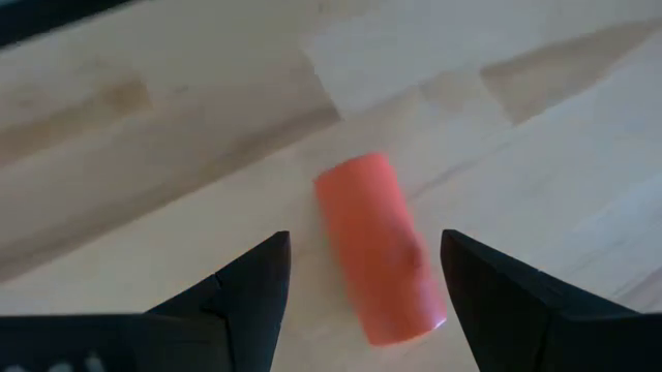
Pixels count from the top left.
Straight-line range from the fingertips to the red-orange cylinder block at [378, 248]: 1.8 centimetres.
